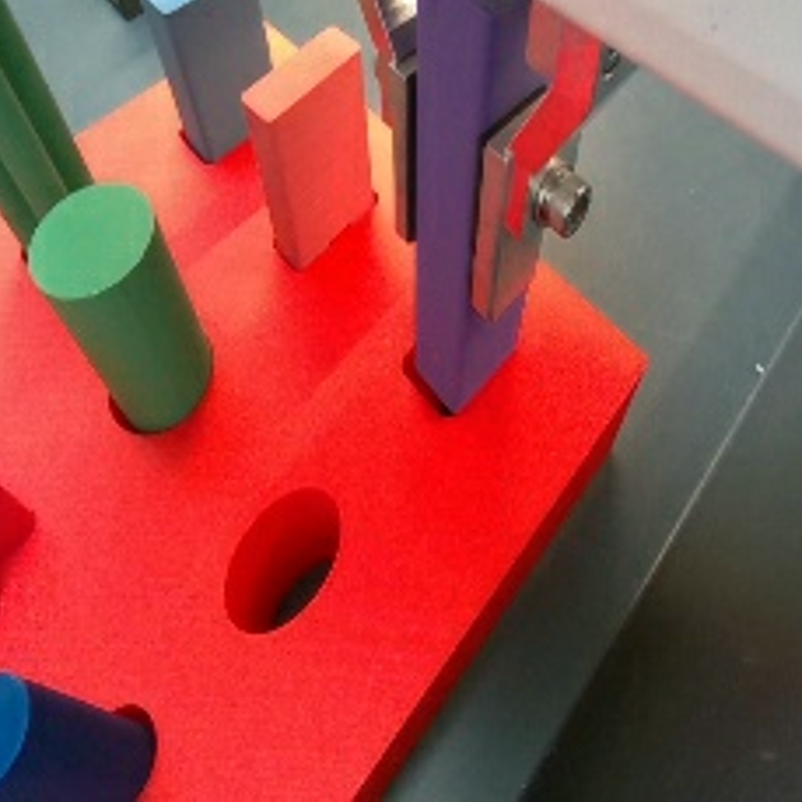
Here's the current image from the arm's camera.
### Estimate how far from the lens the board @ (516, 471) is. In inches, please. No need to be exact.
I'd say 7 in.

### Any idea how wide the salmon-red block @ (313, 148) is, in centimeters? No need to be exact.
Probably around 4 cm.

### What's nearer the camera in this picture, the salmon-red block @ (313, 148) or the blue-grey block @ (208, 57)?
The salmon-red block sits closer.

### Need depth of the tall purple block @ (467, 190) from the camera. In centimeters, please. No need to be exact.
About 13 cm from the camera.

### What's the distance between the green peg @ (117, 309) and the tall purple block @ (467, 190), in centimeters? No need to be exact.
Approximately 9 cm.

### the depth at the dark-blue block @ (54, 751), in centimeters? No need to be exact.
About 10 cm.

